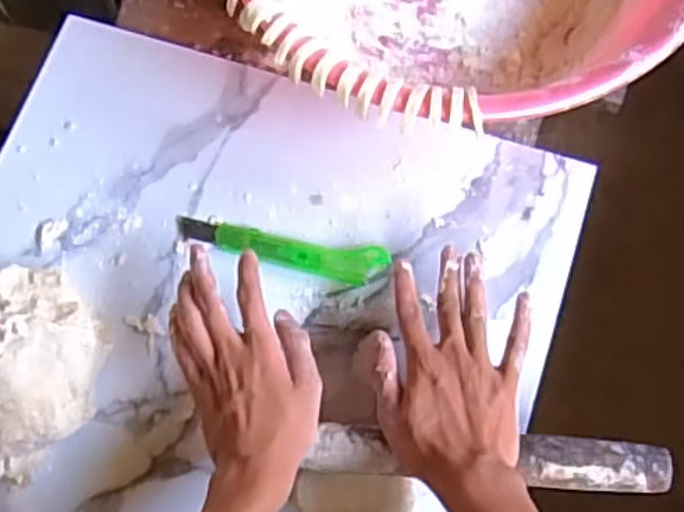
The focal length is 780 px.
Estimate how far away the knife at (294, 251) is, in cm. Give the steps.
Edge pixels: (181, 238), (389, 268)
True span across the line of sight ≈ 17.2 cm
Span in the image = √((389 − 181)² + (268 − 238)²) = 210 px
Distance from the camera = focal length × true span / span in the image = 780 × 17.2 / 210 = 63.9 cm
